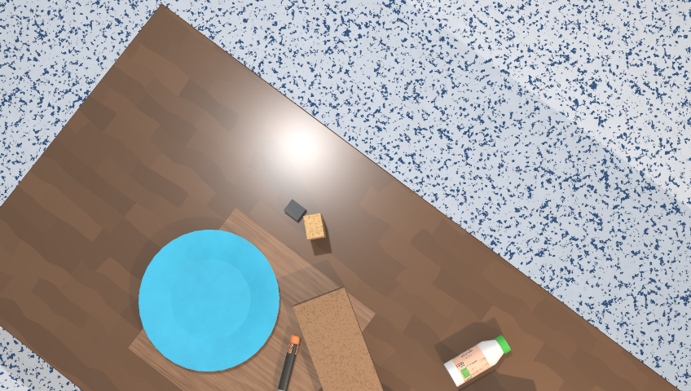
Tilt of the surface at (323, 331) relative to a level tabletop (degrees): 0 deg
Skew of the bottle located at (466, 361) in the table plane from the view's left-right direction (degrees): 30 deg
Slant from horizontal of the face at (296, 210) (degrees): 0 deg
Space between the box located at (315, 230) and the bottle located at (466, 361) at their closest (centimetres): 29.6 cm
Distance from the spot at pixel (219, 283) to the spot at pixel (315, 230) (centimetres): 21.3 cm
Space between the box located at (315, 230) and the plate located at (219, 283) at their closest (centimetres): 8.0 cm
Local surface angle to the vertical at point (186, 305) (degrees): 90 deg
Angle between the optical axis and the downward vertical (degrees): 4 deg
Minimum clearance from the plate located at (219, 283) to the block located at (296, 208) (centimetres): 7.9 cm
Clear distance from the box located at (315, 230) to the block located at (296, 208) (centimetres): 0.9 cm
